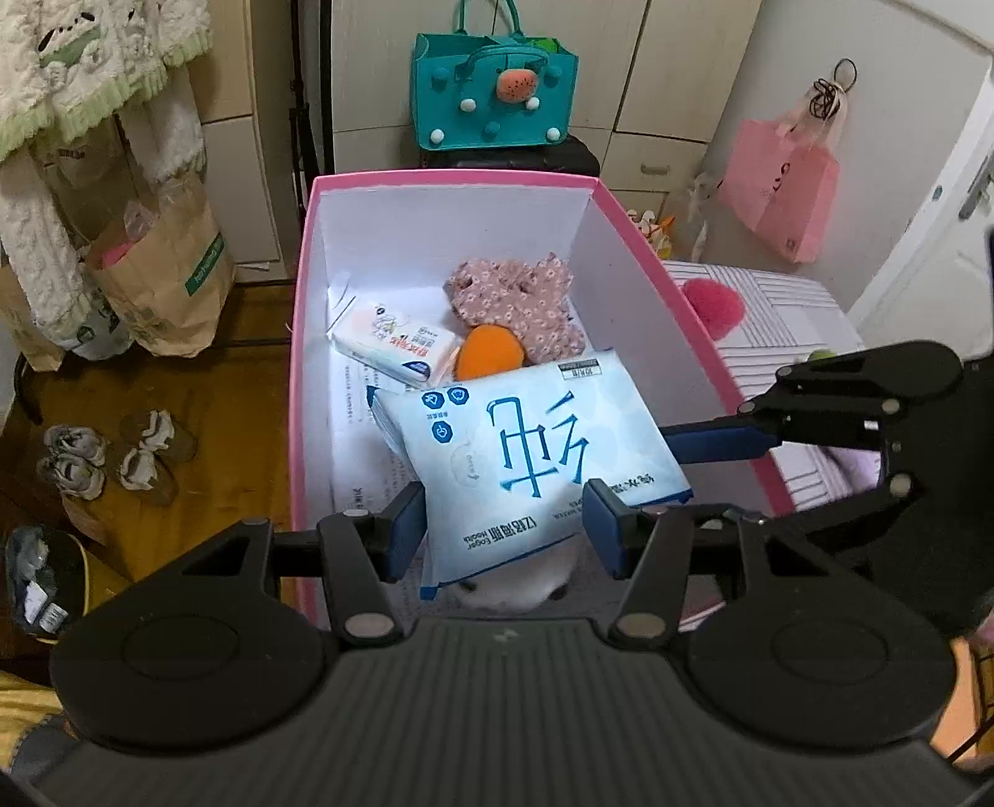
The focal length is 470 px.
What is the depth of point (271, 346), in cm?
109.4
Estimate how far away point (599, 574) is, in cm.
24.5
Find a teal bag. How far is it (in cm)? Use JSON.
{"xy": [457, 110], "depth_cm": 72.0}
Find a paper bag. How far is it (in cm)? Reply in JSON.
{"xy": [171, 284], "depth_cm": 74.2}
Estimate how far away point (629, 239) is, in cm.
28.7
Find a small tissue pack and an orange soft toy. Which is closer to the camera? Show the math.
Small tissue pack: pixel (502, 452), depth ≈ 16.8 cm
Orange soft toy: pixel (491, 351), depth ≈ 29.9 cm
Depths: 16.8 < 29.9
Closer: small tissue pack
